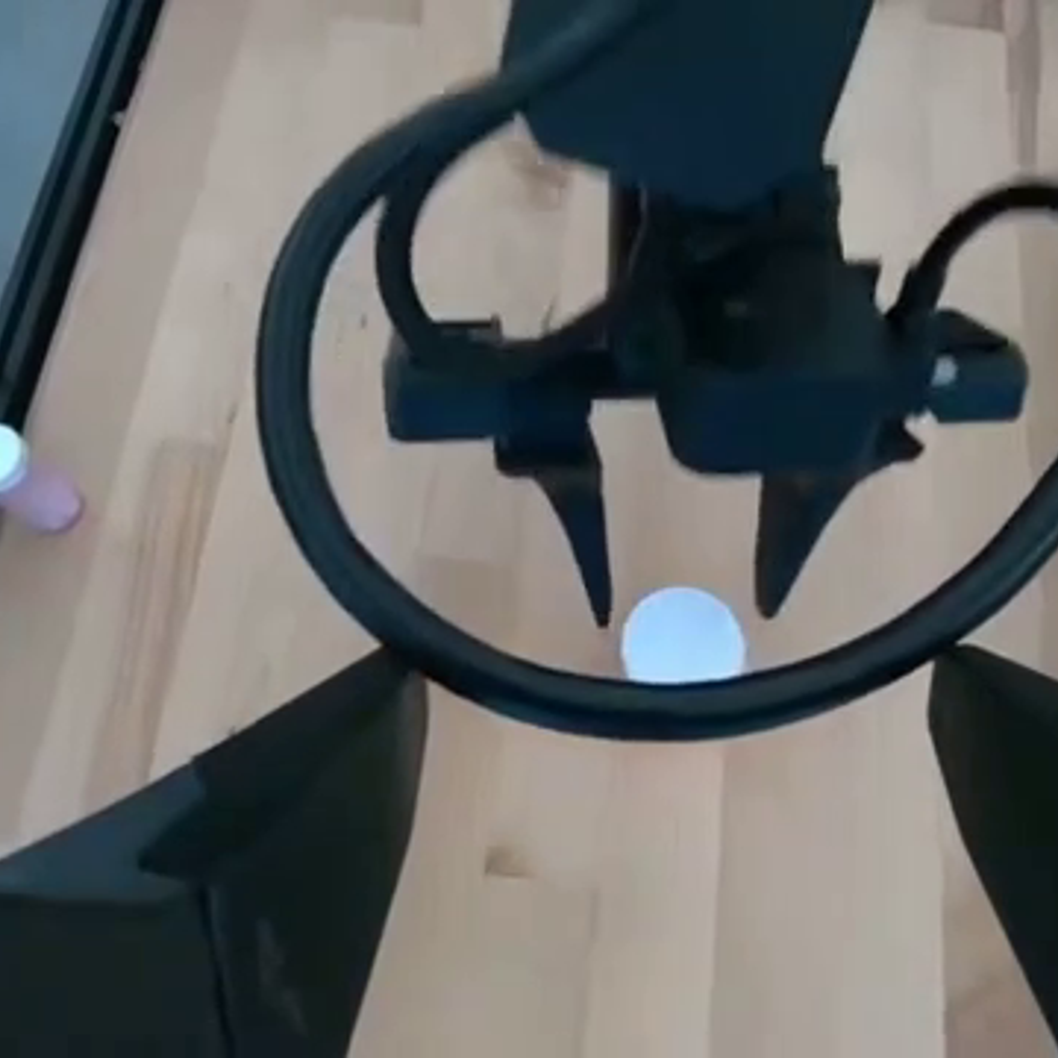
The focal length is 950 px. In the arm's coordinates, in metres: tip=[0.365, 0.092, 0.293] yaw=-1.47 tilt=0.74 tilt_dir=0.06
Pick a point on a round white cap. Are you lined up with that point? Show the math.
Round white cap: pixel (686, 645)
Where the gripper would land if lowered vertically: (673, 675)
Gap right in the image ≈ 0.037 m
Gap up in the image ≈ 0.064 m
Image right, in the arm's axes = (cos(yaw), sin(yaw)) = (cos(-1.47), sin(-1.47)) = (0.101, -0.995)
Image up, in the arm's axes = (-sin(yaw), cos(yaw)) = (0.995, 0.101)
Move = gap right × image right + gap up × image up = 0.037 × (0.101, -0.995) + 0.064 × (0.995, 0.101) = (0.067, -0.030) m
Target = tip + move = (0.365, 0.092) + (0.067, -0.030) = (0.432, 0.062) m
Length of the move = √(0.067² + (-0.030)²) = 0.073 m
Lined up (within 0.02 m)? 0.073 ≥ 0.02, so no
